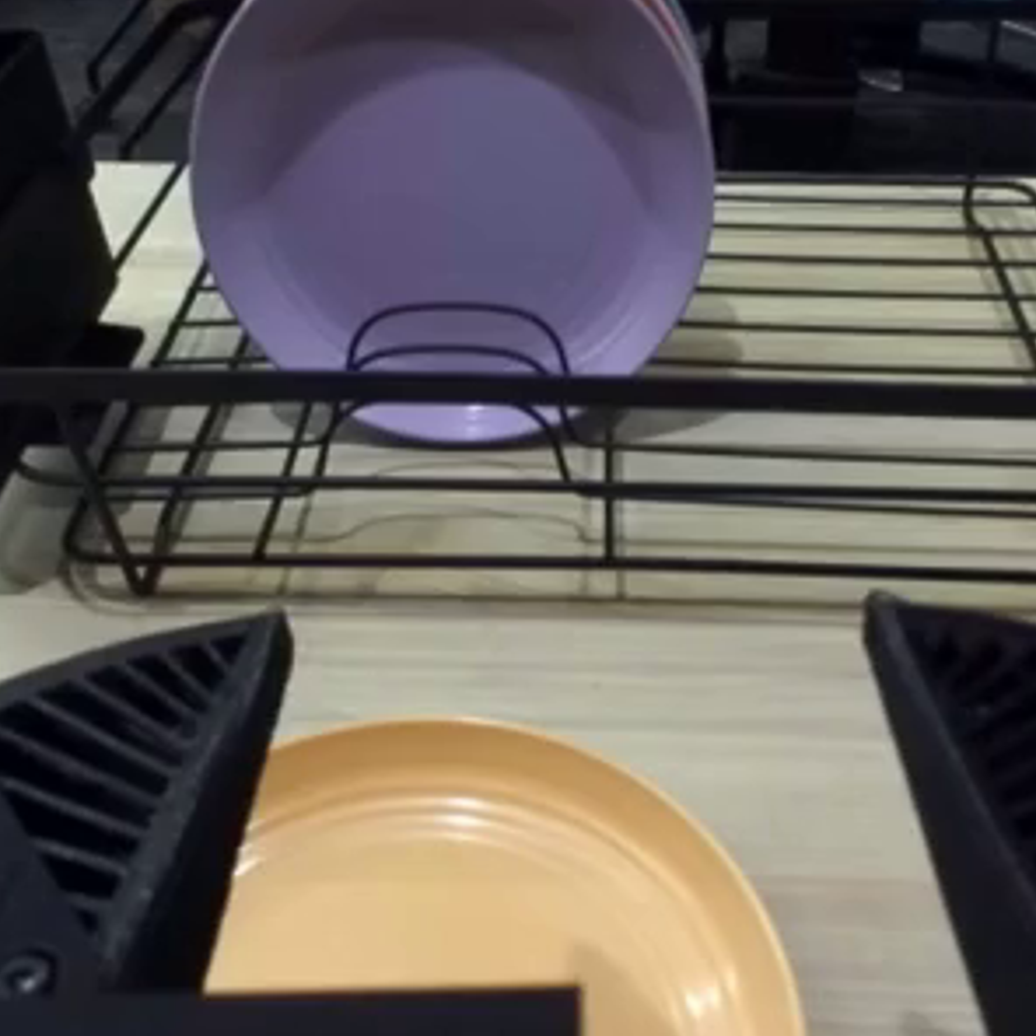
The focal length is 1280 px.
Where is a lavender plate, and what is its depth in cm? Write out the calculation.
Location: (449, 145)
Edges: (194, 141), (708, 141)
Size in pixels = 708 - 194 = 514 px
Physical size: about 17.1 cm
Distance from the camera = focal length * physical size / size in pixels = 1280 * 17.1 / 514 = 42.6 cm
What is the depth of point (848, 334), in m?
0.52
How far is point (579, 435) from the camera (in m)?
0.47
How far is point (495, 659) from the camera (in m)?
0.39
